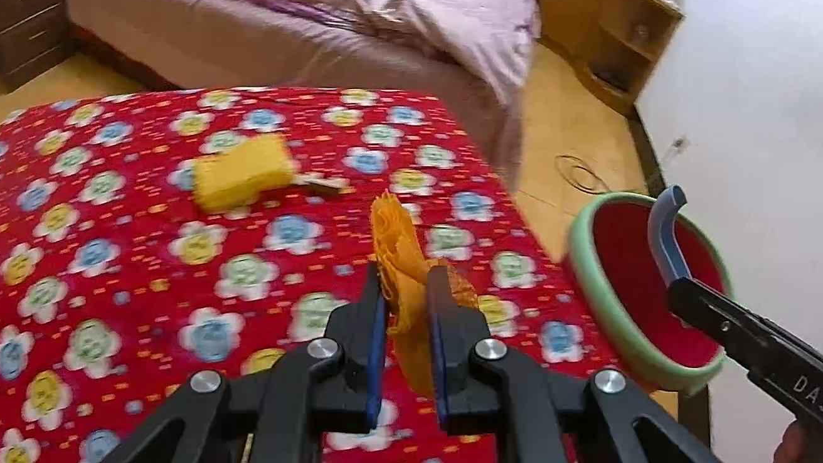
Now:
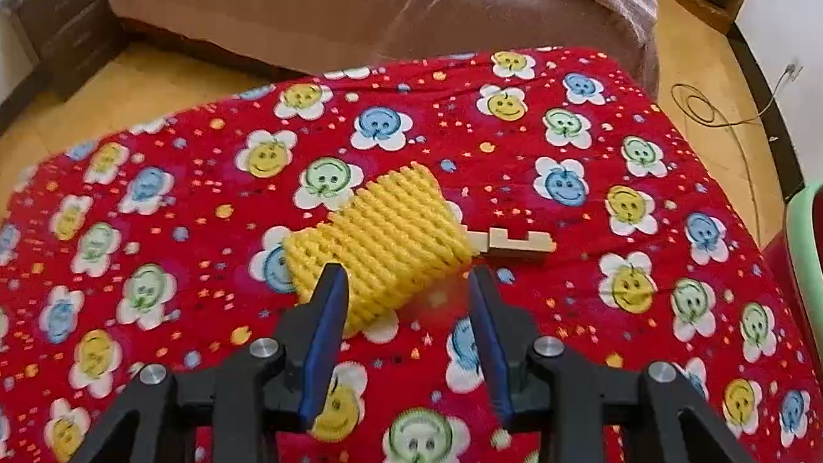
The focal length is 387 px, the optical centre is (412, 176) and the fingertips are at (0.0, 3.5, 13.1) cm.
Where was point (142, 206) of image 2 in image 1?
[108, 141]
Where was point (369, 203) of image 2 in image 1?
[244, 148]
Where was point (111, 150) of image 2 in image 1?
[88, 108]
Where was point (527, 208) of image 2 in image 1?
[338, 169]
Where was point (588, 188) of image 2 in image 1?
[385, 166]
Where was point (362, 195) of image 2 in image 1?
[239, 147]
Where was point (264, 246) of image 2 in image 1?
[181, 168]
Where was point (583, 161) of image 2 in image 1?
[386, 153]
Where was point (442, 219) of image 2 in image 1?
[281, 159]
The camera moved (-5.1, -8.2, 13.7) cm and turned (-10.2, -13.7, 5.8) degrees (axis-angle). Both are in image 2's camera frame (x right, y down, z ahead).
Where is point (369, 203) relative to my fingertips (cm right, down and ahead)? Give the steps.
Same point in image 1: (244, 148)
Lens distortion: small
Without the rotation = (244, 148) rotated by (10.2, 13.7, -5.8) degrees = (338, 93)
Parallax in y = 93 − 203 = -110 px
Pixels from centre = 93 − 176 = -83 px
Depth = (focal length × move down − pixels from centre × move ahead) ÷ parallax = (387 × (-8.2) − (-83) × 13.7) ÷ (-110) = (-3173.4 − (-1137.1)) ÷ (-110) = -2036.3 ÷ (-110) = 18.5 cm
Right of the camera = (x − centre x) × depth ÷ focal length = (369 − 412) × 18.5 ÷ 387 = -2.1 cm
Down from the camera = (y − centre y) × depth ÷ focal length = (203 − 176) × 18.5 ÷ 387 = 1.3 cm
From the fingertips = (right, down, depth) − fingertips = (-2.1, 1.3, 18.5) − (0.0, 3.5, 13.1) = (-2.1, -2.2, 5.4) cm
Is that point where the fingertips would close? no
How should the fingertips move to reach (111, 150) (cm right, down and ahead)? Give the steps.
Same point in image 1: (88, 108)
Lens distortion: too large to triangulate
Depth by eye ≈ 22.5 cm
Right of the camera ≈ -22.6 cm
Down from the camera ≈ -1.9 cm
From the fingertips = (right, down, depth) − fingertips = (-22.6, -1.9, 22.5) − (0.0, 3.5, 13.1) = (-22.6, -5.4, 9.4) cm
Is that point where the fingertips would close? no
